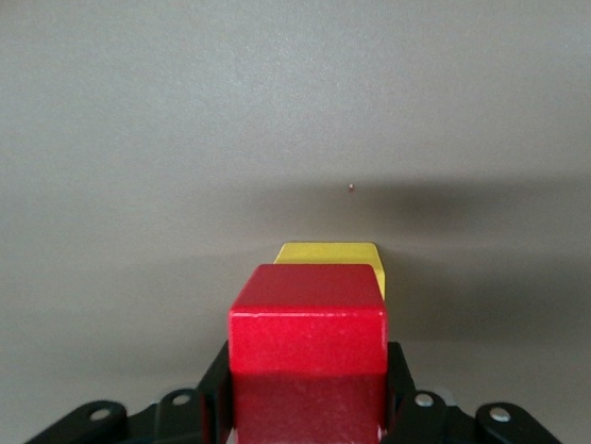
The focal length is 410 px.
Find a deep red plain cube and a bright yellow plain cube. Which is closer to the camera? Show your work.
Deep red plain cube: pixel (307, 324), depth ≈ 12.8 cm
Bright yellow plain cube: pixel (307, 252), depth ≈ 20.0 cm
Compare the depths: 12.8 < 20.0
Closer to the camera: deep red plain cube
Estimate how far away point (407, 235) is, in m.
0.21
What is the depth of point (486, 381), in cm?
23.0
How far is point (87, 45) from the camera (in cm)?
19.7
